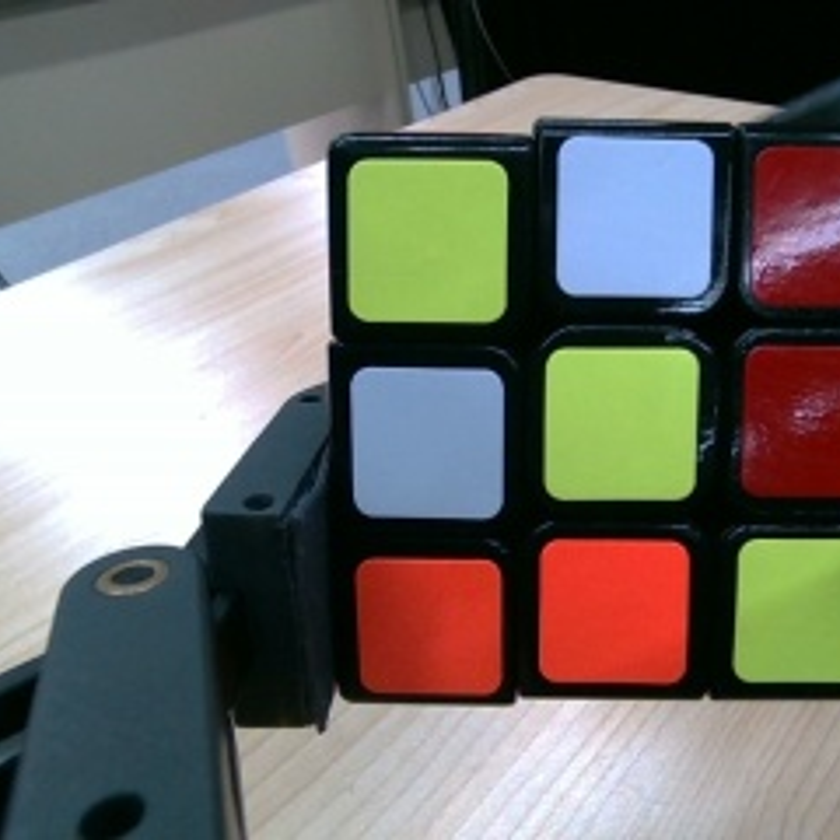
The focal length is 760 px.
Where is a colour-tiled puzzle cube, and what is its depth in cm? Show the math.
Position in the image: (624, 288)
Edges: (626, 124), (626, 694)
Size in pixels = 694 - 124 = 570 px
Real size: about 6.0 cm
Distance = focal length * real size / size in pixels = 760 * 6.0 / 570 = 8.0 cm
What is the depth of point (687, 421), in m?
0.080
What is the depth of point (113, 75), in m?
1.413
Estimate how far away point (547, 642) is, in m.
0.083
